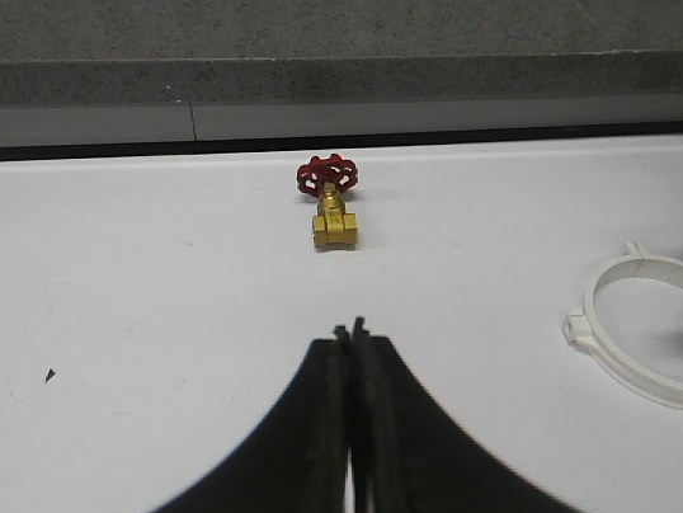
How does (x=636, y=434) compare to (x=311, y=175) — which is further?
(x=311, y=175)

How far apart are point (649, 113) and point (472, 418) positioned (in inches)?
15.62

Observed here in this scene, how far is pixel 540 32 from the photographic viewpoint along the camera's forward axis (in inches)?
22.31

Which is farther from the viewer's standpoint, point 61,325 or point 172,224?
point 172,224

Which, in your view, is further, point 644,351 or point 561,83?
point 561,83

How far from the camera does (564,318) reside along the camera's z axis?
1.501ft

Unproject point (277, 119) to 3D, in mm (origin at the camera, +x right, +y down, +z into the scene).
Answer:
(-60, -127, 575)

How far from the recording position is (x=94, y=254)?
0.488 metres

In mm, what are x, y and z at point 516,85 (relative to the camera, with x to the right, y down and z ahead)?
(157, -154, 558)

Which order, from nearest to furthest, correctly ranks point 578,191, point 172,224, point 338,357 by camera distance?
point 338,357 → point 172,224 → point 578,191

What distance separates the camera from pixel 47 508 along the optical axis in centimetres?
35.3

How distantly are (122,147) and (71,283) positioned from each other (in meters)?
0.165

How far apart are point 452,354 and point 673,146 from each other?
35.1 centimetres

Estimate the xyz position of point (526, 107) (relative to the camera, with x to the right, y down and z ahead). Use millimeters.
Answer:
(178, -144, 595)

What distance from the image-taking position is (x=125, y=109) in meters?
0.548

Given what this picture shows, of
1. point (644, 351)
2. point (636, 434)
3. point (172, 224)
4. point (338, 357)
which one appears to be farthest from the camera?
point (172, 224)

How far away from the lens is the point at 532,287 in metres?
0.477

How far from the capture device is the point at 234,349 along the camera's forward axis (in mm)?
430

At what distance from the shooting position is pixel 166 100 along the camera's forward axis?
1.762 ft

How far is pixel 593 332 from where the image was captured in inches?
16.96

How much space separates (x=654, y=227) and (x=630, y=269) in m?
0.074

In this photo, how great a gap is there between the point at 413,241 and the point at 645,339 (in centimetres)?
18.3

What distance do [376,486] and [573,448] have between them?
1.128 feet
